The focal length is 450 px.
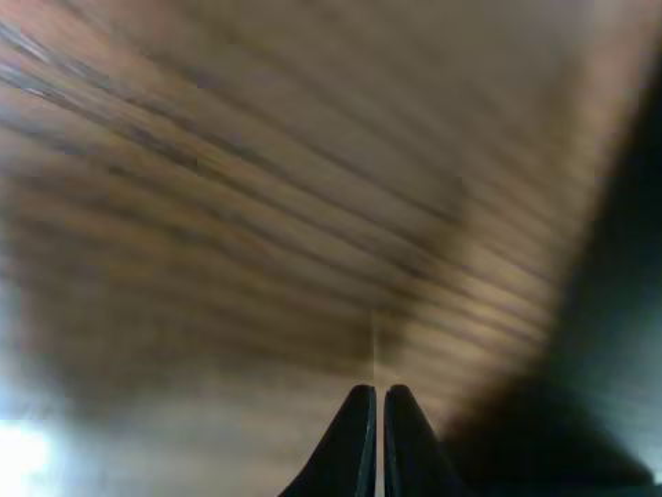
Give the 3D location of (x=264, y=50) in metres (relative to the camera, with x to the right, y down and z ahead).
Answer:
(-0.010, -0.029, 0.067)

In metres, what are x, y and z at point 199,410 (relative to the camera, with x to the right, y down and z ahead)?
(-0.025, 0.031, 0.087)

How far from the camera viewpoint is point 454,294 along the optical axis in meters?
0.104

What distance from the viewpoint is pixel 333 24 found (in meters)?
0.070

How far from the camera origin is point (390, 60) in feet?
0.249

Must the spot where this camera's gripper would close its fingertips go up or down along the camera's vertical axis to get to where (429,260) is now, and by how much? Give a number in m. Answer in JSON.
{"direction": "up", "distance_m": 0.031}

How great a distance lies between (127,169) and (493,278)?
0.270ft

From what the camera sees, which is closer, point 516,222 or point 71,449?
point 71,449

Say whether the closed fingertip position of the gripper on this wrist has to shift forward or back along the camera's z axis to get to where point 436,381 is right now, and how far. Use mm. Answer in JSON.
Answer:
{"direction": "forward", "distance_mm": 19}

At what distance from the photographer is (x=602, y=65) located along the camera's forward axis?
3.78 inches

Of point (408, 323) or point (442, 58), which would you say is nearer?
point (442, 58)

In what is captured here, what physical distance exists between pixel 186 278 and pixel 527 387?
0.109m

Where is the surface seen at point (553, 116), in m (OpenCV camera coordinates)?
(0.050, -0.030, 0.096)

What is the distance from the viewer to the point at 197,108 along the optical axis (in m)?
0.067

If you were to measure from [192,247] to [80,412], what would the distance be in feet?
0.109

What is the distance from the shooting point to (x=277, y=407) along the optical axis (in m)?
0.095

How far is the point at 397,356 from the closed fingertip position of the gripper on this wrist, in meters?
0.014

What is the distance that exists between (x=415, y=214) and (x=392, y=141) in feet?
0.054

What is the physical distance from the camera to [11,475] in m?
0.077

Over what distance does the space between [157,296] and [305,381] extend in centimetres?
3.6

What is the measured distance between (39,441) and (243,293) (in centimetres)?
3.9

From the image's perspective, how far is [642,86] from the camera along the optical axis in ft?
0.342

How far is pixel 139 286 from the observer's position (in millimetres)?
74

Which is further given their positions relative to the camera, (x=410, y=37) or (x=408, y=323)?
(x=408, y=323)

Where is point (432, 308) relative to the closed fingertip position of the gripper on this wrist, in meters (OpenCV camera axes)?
(0.015, -0.020, 0.008)
